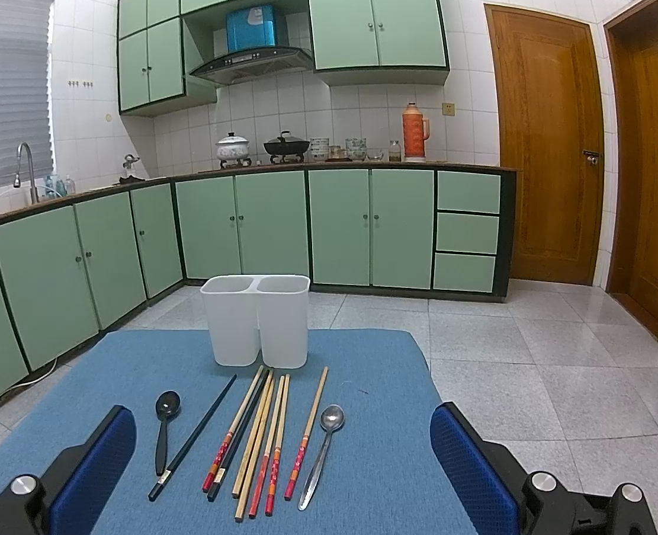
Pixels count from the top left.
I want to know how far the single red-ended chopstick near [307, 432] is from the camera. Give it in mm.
I'd estimate 371 mm.
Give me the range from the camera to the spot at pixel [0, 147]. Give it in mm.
Its depth is about 1317 mm.
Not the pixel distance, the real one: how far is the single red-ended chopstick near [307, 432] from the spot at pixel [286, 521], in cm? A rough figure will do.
Somewhere around 12 cm.
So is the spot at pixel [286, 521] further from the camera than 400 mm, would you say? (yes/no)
No
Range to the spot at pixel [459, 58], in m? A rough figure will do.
2.11 m or so.
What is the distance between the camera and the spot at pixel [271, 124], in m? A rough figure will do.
Its depth is about 2.52 m.
